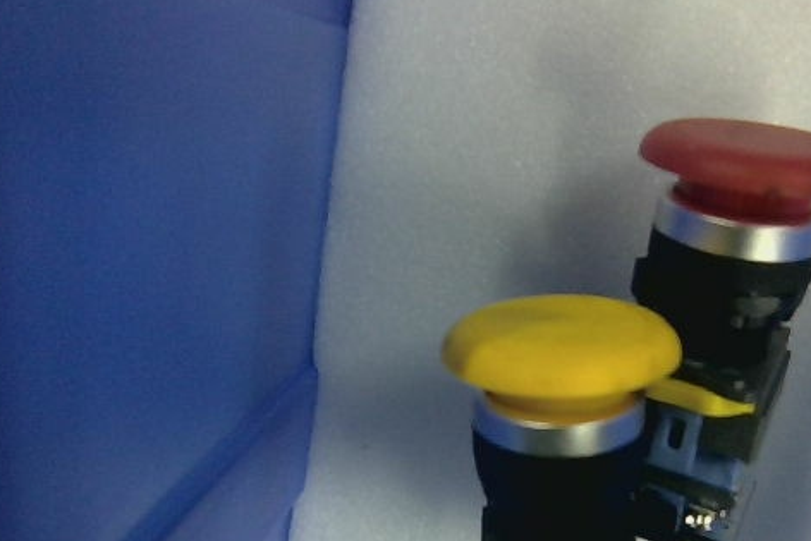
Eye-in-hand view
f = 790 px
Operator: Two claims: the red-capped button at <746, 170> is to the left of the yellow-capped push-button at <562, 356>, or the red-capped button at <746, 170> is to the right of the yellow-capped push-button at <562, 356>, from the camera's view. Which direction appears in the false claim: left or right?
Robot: left
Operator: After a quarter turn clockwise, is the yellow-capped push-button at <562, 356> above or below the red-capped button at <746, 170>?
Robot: above
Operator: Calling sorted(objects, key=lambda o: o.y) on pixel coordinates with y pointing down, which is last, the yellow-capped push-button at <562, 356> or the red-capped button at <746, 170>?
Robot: the yellow-capped push-button
